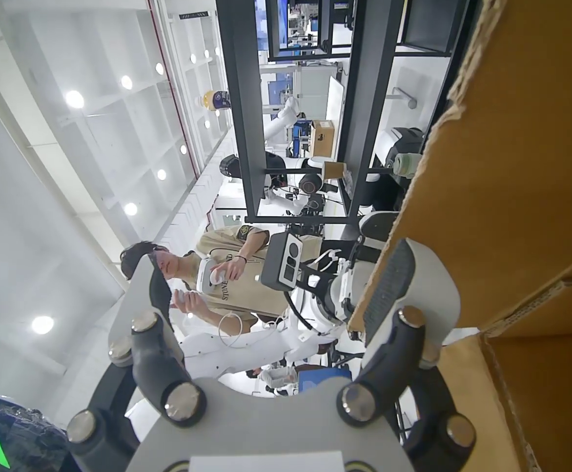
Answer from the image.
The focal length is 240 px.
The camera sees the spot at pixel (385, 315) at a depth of 8.3 cm.
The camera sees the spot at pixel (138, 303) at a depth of 8.7 cm.
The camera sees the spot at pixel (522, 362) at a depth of 17.3 cm.
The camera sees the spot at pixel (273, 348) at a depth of 56.9 cm.
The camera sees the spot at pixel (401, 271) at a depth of 8.7 cm.
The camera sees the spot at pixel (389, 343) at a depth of 6.9 cm.
